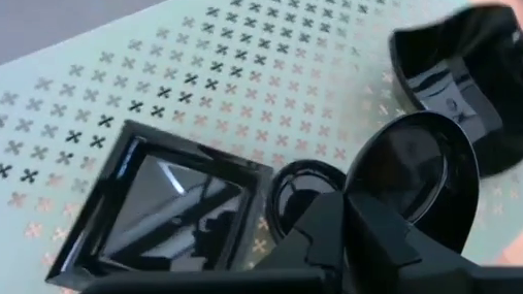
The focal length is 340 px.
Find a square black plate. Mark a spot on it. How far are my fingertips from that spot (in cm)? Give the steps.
Where the fingertips would meet: pixel (338, 197), depth ≈ 11.0 cm
Square black plate: pixel (167, 218), depth ≈ 13.3 cm
Ahead = object depth - fingertip depth = 13.3 - 11.0 = 2.3 cm
Right of the fingertips ≈ -6.6 cm
Down from the fingertips ≈ 1.3 cm
Total distance = sqrt(ahead^2 + right^2 + down^2) = sqrt(2.3^2 + (-6.6)^2 + 1.3^2) = 7.1 cm
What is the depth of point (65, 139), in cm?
16.3
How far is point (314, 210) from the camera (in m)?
0.085
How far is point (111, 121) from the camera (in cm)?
17.0
